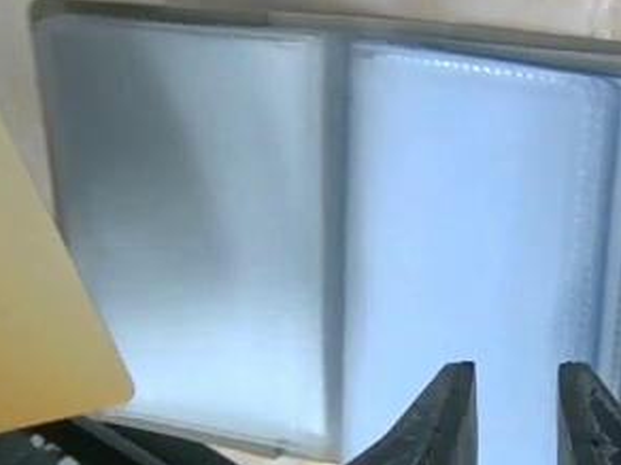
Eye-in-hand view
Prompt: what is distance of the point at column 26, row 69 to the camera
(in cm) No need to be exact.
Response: 30

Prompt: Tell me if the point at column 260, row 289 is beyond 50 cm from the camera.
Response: No

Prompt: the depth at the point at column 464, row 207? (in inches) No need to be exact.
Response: 7

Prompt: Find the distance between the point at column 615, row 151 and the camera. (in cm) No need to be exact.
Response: 15

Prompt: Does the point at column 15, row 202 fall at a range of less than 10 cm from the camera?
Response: No

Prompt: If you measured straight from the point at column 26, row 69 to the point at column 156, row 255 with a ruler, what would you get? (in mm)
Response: 110

